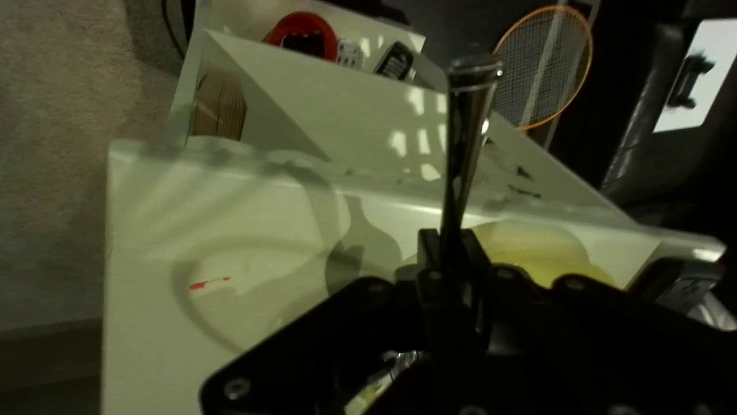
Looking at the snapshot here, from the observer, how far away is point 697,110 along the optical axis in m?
1.246

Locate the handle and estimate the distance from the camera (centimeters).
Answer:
(467, 115), 12.7 centimeters

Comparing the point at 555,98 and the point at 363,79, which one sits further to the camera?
the point at 555,98

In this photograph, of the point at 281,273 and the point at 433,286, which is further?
the point at 281,273

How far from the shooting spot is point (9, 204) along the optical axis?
127.6 centimetres

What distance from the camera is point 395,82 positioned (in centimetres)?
53.9

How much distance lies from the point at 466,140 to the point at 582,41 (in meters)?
1.099

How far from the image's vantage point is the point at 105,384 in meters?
0.233

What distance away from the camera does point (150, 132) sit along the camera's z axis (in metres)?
1.266

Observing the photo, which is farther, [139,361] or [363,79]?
[363,79]

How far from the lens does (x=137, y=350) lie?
0.224 meters

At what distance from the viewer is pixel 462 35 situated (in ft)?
3.086

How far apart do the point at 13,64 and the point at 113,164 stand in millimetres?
1283

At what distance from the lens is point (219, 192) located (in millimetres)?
183

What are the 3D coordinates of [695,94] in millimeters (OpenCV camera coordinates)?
(924, -331, 1208)

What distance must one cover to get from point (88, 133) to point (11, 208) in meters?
0.352

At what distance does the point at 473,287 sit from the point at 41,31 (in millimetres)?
1356

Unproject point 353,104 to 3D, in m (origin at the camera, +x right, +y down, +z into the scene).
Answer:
(-0.023, -0.136, 0.540)
